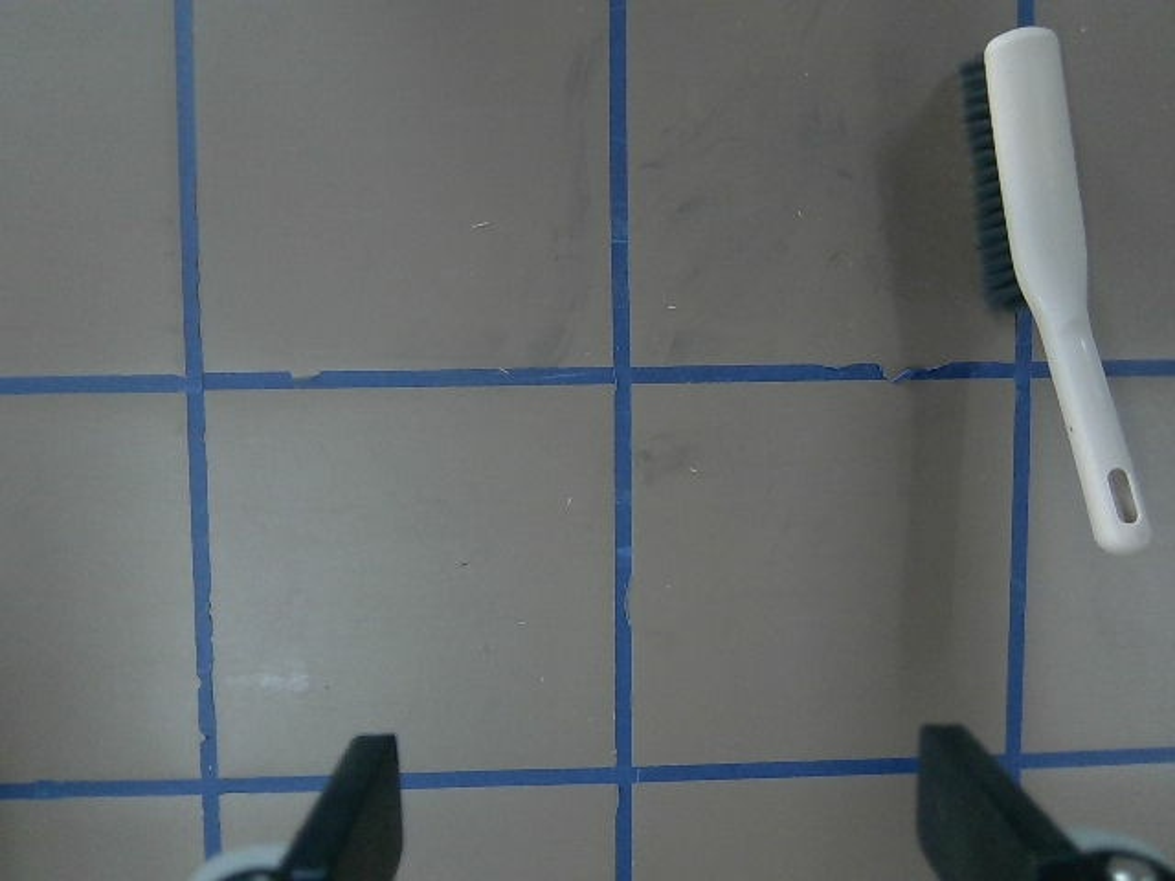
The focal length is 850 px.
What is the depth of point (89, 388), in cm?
48.2
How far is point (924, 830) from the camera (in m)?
0.144
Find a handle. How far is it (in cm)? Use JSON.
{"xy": [1120, 522], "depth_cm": 42.1}
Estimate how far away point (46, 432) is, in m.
0.483
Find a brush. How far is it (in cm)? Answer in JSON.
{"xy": [1014, 90], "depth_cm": 43.5}
